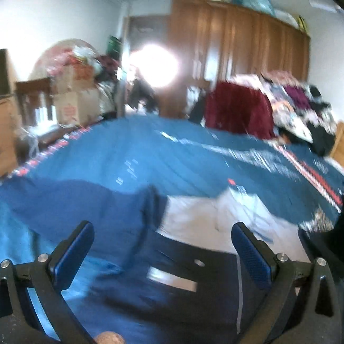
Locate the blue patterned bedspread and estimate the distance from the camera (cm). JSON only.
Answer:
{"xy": [138, 159], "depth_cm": 62.7}

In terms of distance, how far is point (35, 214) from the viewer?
0.927 ft

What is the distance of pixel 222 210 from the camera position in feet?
1.438

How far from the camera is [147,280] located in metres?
0.226

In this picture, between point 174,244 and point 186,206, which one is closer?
point 174,244

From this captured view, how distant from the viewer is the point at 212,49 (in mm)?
1608

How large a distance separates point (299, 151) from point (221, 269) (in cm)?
134.1

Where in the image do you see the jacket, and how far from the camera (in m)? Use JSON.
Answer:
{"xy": [191, 291], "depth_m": 0.220}

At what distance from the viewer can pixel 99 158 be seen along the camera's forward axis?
57.3cm

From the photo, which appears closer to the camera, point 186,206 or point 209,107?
point 186,206

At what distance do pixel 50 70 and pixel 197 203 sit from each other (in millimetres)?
1769

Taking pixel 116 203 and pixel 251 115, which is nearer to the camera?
pixel 116 203

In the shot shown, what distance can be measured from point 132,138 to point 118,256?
0.646 meters

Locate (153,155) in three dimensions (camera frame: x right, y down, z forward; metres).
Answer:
(-0.077, -0.071, 0.678)

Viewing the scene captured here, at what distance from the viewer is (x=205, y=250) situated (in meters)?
0.305

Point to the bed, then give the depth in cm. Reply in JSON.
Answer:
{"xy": [165, 148], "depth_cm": 75.6}

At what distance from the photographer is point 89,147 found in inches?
25.06

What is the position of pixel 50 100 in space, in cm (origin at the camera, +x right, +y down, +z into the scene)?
(-118.2, -71.5, 114.6)

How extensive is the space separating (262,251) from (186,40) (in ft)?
7.613

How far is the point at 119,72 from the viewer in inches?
74.85
